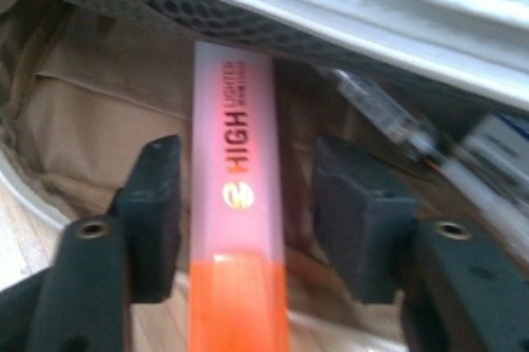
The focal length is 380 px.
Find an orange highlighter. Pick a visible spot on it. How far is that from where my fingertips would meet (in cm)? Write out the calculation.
Where the fingertips would meet: at (244, 165), depth ≈ 11.2 cm
Orange highlighter: at (236, 260), depth ≈ 7.8 cm
Forward = object depth - fingertip depth = 7.8 - 11.2 = -3.4 cm
Right of the fingertips ≈ -0.4 cm
Down from the fingertips ≈ 1.8 cm
Total distance = √(forward² + right² + down²) = √((-3.4)² + (-0.4)² + 1.8²) = 3.9 cm
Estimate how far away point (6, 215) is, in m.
0.125
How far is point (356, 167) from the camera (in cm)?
7.9
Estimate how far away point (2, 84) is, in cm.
12.8
